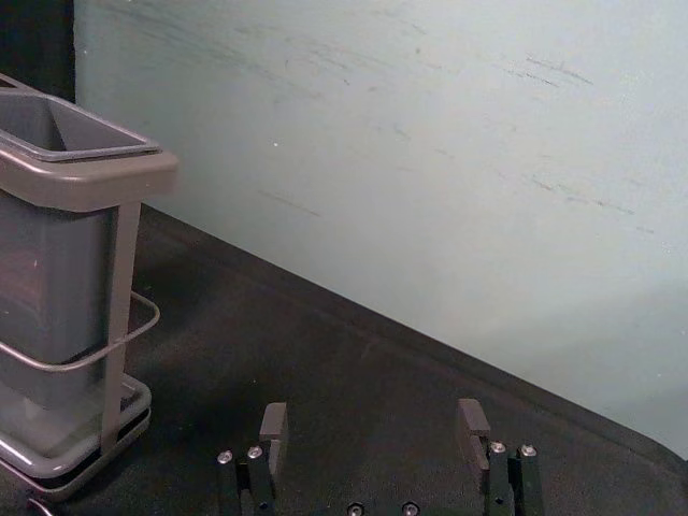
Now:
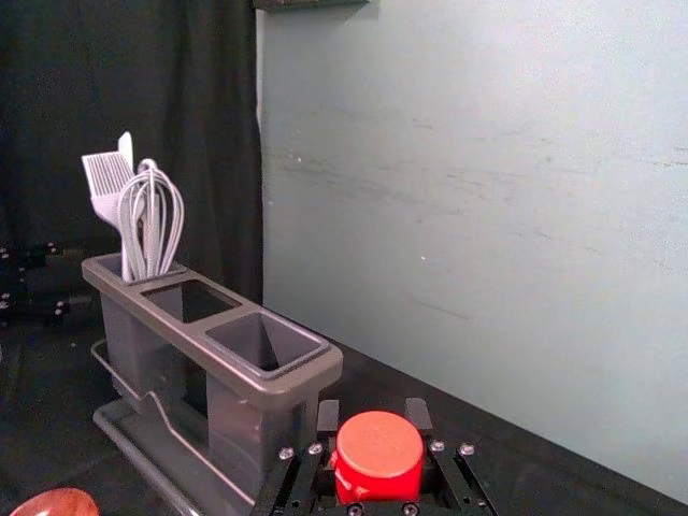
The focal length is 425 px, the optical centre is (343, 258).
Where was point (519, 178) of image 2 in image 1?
[387, 67]
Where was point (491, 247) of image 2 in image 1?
[349, 140]
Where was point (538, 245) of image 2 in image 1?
[394, 142]
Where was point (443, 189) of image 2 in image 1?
[306, 67]
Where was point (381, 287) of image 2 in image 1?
[225, 174]
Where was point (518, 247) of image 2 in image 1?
[375, 143]
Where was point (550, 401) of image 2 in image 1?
[384, 298]
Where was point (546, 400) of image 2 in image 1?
[380, 297]
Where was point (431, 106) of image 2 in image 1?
out of view
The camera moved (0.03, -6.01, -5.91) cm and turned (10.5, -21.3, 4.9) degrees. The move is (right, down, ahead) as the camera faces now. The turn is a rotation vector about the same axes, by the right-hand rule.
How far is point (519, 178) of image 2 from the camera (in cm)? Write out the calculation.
Match in image 1: (387, 67)
Lens distortion: small
Without the rotation = (387, 67) rotated by (-10.5, 21.3, -4.9) degrees = (538, 130)
Parallax in y = 130 - 178 = -48 px
Pixels from centre = 130 - 258 = -128 px
Depth = (focal length * move down - pixels from centre * move ahead) / parallax = (425 * (-6.01) - (-128) * (-5.91)) / (-48) = (-2554.25 - 756.48) / (-48) = -3310.73 / (-48) = 69.0 cm
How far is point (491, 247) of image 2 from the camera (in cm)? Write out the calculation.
Match in image 1: (349, 140)
Lens distortion: small
Without the rotation = (349, 140) rotated by (-10.5, 21.3, -4.9) degrees = (505, 209)
Parallax in y = 209 - 247 = -38 px
Pixels from centre = 209 - 258 = -49 px
Depth = (focal length * move down - pixels from centre * move ahead) / parallax = (425 * (-6.01) - (-49) * (-5.91)) / (-38) = (-2554.25 - 289.59) / (-38) = -2843.84 / (-38) = 74.8 cm
